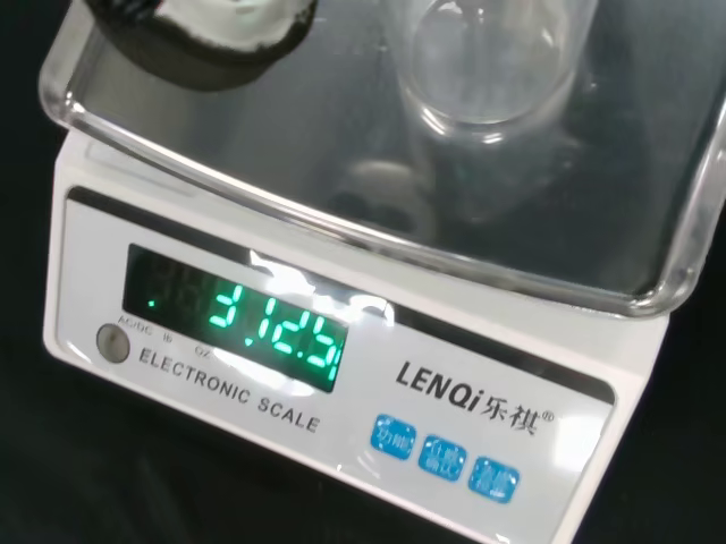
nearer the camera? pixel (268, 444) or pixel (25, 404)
pixel (268, 444)
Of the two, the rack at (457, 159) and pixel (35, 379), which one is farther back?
not in view
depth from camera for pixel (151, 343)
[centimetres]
about 23.3 centimetres
